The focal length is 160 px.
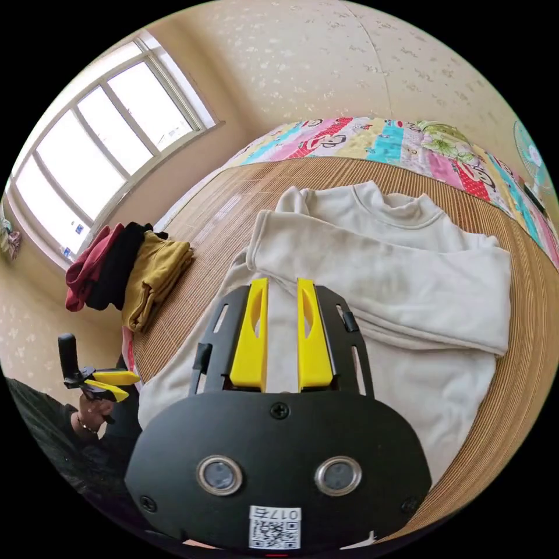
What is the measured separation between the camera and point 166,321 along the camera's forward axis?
344 mm

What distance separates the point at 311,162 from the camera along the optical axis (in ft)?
1.606

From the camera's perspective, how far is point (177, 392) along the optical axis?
0.243 meters

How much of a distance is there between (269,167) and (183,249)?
0.488 meters

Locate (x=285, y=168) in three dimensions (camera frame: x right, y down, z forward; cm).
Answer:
(2.7, -44.8, 52.6)

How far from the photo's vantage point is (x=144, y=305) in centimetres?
34.3

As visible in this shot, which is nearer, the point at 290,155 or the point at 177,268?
the point at 177,268

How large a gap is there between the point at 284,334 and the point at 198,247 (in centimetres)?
39.2

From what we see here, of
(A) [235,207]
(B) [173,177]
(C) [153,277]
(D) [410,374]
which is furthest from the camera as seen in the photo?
(B) [173,177]

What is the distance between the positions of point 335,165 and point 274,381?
23.96 inches

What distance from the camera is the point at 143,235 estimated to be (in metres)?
0.481

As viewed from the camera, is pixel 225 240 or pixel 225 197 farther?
pixel 225 197

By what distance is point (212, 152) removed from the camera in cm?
119.7

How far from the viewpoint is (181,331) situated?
0.314 metres

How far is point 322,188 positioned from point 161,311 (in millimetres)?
548

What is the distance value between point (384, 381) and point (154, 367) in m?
0.457

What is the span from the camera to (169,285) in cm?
38.2

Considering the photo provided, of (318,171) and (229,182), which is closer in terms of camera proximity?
(318,171)

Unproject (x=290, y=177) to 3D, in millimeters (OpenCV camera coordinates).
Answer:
(39, -360, 472)

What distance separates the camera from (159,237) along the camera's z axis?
0.532m

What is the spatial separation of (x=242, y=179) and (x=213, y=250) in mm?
415

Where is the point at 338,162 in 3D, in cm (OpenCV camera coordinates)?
(20.3, -41.7, 43.6)

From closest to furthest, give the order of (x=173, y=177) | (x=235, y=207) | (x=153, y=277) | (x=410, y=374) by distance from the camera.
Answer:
(x=410, y=374)
(x=153, y=277)
(x=235, y=207)
(x=173, y=177)
